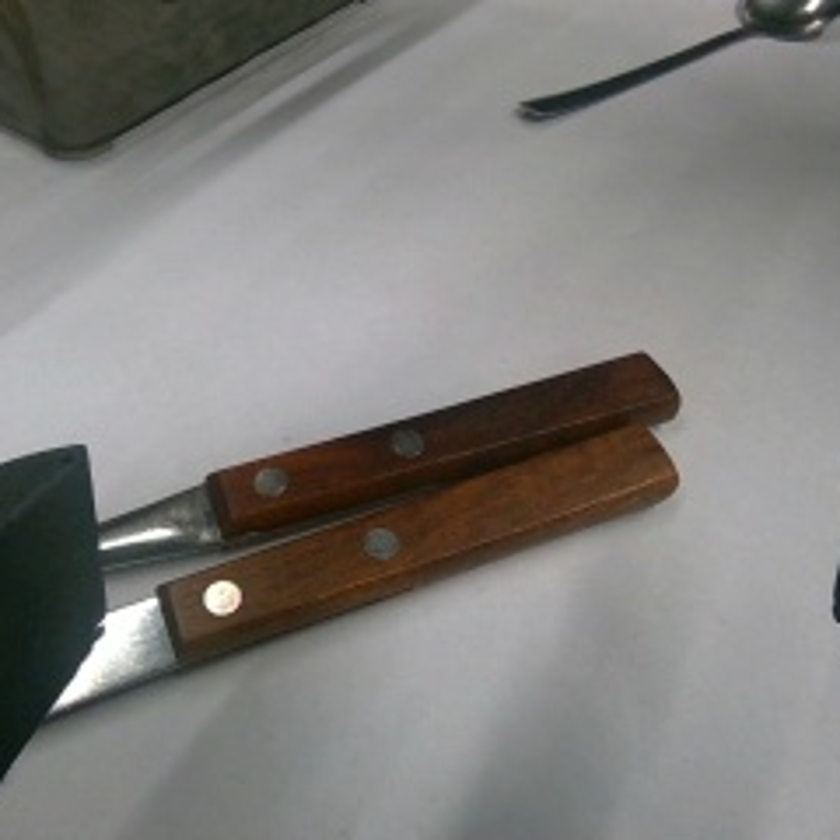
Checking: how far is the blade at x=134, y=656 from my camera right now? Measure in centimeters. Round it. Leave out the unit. 12
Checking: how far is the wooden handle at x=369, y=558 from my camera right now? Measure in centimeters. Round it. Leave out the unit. 13
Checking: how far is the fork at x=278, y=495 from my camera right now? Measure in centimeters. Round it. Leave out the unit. 14
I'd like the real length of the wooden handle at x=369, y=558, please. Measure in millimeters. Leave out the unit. 99
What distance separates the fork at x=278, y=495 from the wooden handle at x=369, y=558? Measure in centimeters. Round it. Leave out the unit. 2
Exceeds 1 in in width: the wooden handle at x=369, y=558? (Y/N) N
